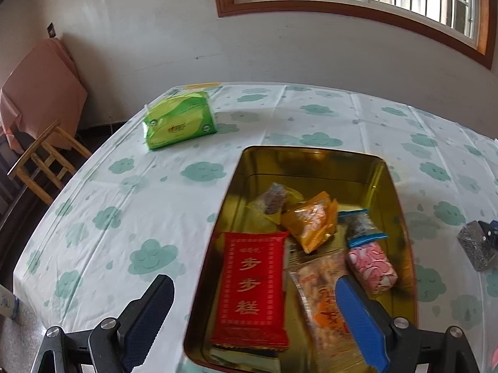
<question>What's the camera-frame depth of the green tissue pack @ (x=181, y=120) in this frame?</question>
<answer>34.6 cm</answer>
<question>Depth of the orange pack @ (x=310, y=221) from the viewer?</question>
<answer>21.1 cm</answer>
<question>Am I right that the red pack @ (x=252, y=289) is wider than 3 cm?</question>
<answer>yes</answer>
